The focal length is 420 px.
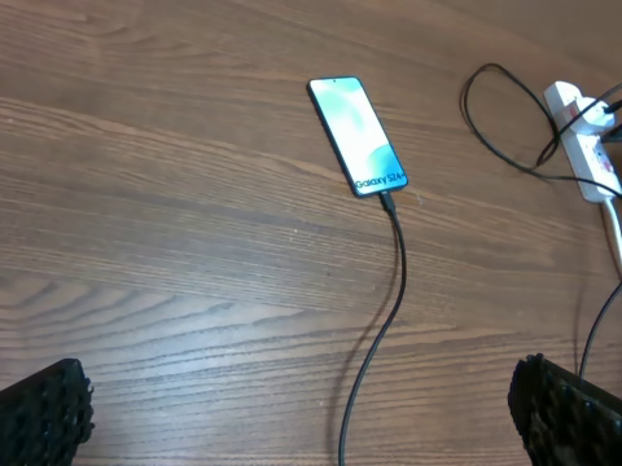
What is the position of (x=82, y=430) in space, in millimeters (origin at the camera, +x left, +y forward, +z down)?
(51, 90, 44)

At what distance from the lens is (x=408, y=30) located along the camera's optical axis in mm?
629

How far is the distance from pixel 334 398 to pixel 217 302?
13.5 cm

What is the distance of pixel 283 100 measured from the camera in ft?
1.575

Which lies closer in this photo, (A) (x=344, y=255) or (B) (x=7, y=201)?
(B) (x=7, y=201)

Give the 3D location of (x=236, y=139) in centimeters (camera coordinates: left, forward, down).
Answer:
(7.8, 43.5, -9.7)

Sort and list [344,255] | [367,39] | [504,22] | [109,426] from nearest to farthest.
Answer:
[109,426]
[344,255]
[367,39]
[504,22]

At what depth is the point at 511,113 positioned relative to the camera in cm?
64.9

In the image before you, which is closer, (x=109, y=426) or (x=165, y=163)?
(x=109, y=426)

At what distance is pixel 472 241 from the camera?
1.685 feet

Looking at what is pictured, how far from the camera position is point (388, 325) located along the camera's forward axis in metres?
0.406

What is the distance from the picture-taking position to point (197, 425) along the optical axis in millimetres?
322

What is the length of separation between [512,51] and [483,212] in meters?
0.356

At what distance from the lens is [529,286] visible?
1.715ft

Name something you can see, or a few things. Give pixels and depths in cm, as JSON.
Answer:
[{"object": "charger", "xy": [402, 271], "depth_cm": 45.2}]

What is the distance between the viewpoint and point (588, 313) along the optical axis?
547 mm

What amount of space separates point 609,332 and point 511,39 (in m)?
0.497

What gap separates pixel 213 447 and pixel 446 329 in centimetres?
26.2
